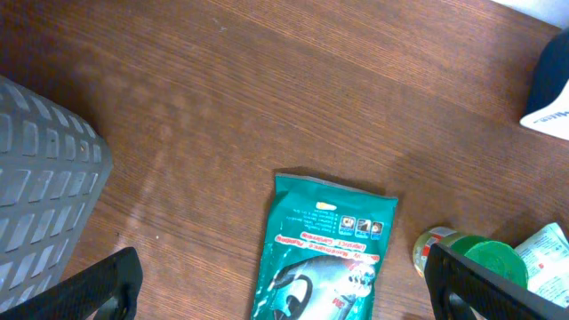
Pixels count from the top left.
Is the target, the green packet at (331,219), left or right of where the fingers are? Right
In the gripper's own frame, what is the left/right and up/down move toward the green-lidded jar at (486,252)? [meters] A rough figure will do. 0.18 m right; 0.11 m down
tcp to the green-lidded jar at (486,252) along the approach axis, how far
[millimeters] 124 mm
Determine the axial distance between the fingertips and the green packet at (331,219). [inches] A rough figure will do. 7 in
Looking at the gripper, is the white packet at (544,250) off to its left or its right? Right
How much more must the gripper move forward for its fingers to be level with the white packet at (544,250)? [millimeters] 170 mm
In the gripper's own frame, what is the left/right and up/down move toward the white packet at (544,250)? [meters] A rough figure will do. 0.29 m right; 0.16 m down
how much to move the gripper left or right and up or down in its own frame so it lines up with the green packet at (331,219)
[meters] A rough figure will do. 0.05 m right; 0.12 m down
